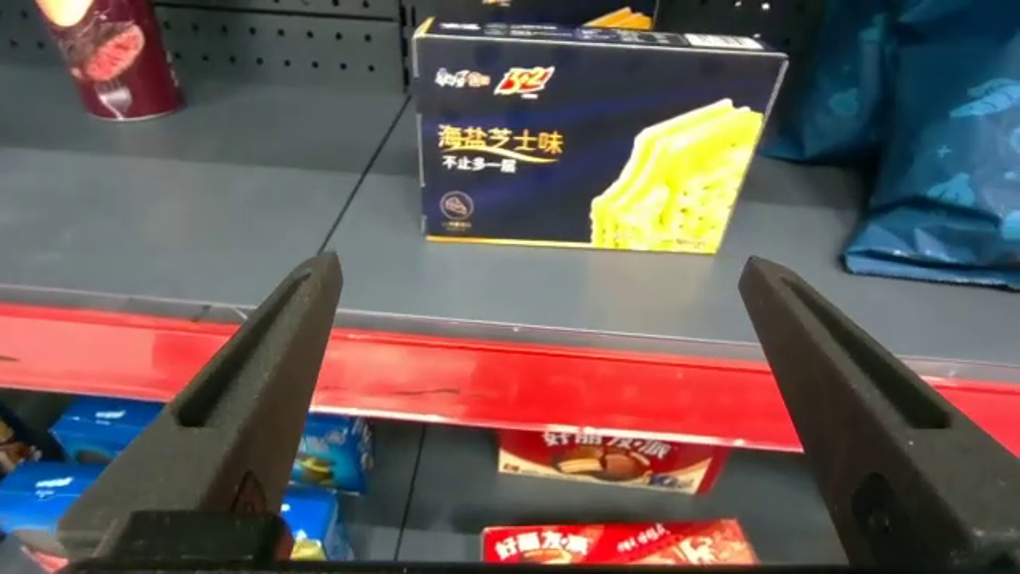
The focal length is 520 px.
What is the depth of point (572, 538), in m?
0.483
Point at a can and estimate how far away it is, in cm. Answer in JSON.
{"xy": [104, 31], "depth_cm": 35.3}
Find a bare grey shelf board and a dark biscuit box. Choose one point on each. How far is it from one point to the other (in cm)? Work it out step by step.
Bare grey shelf board: at (576, 289), depth ≈ 27.7 cm
Dark biscuit box: at (590, 125), depth ≈ 26.5 cm
Gap across the image ≈ 8.4 cm
Depth gap = 27.7 - 26.5 = 1.2 cm
Distance = √(gap across the image² + depth gap²) = √(8.4² + 1.2²) = 8.5 cm
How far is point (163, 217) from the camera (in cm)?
30.3
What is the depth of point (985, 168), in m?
0.263
